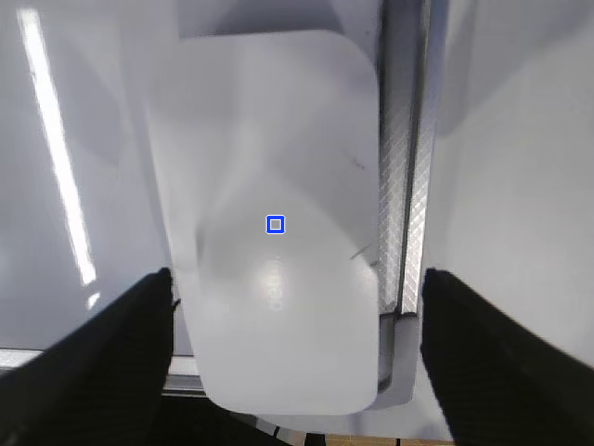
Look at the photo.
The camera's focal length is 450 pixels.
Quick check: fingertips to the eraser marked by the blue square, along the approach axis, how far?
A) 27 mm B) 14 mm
B
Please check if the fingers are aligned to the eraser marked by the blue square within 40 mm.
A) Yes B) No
A
